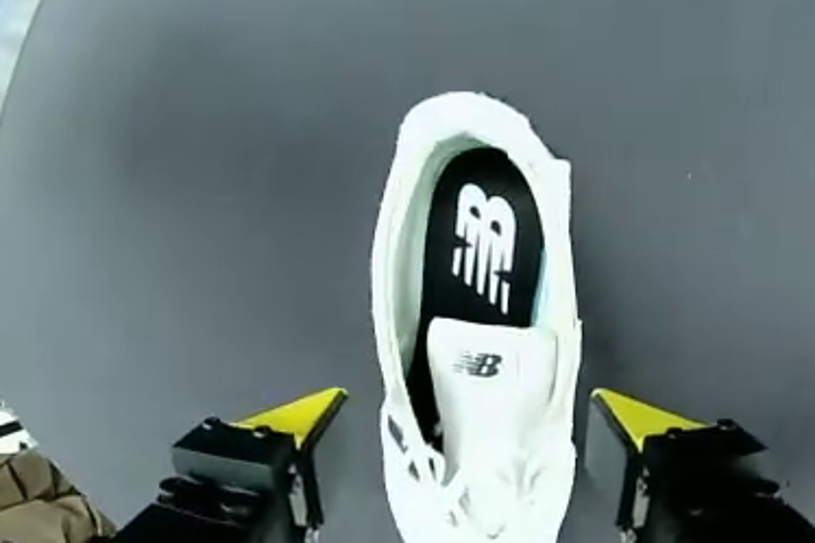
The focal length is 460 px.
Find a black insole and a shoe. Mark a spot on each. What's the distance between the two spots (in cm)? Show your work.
Black insole: at (484, 236), depth ≈ 21.1 cm
Shoe: at (473, 306), depth ≈ 21.4 cm
Gap across the image ≈ 3.3 cm
Depth gap = 21.4 - 21.1 = 0.3 cm
Straight-line distance = sqrt(gap across the image^2 + depth gap^2) = sqrt(3.3^2 + 0.3^2) = 3.3 cm
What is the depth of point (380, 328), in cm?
18.5
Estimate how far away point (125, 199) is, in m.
0.294
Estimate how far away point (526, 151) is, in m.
0.162
